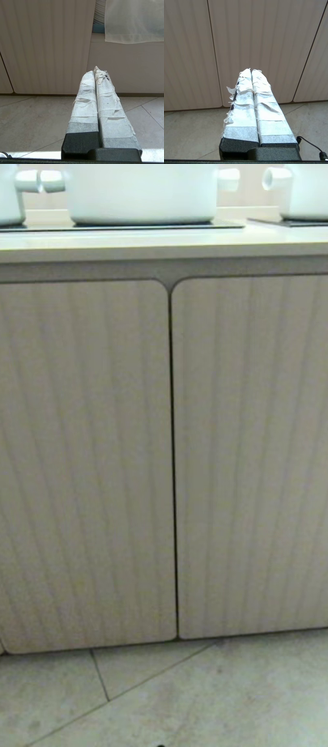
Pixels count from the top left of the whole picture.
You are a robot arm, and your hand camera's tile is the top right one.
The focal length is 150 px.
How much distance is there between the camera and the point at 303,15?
1.859 ft

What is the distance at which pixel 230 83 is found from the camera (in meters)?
0.77

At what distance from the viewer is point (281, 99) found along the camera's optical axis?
0.90 meters

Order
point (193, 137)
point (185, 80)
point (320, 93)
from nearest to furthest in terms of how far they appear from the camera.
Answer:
1. point (185, 80)
2. point (193, 137)
3. point (320, 93)

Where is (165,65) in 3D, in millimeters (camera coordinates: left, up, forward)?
(365, 73, 646)

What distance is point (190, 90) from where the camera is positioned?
77.1 cm

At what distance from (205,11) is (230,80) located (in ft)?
1.13

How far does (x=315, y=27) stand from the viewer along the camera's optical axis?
60.7 cm

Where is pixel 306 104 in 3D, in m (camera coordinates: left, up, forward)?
(-0.392, -0.146, 0.982)

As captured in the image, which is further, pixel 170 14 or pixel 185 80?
pixel 185 80

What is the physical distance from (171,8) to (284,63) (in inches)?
20.38

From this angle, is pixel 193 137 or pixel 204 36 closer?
pixel 204 36

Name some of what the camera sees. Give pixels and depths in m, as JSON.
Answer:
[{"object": "cabinet doors", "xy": [256, 45], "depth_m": 0.632}]

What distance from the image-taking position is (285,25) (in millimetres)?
586

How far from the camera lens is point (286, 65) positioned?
0.73 m

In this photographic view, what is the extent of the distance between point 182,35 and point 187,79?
23.3cm

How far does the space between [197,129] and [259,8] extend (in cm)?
69.7

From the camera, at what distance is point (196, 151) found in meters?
0.74
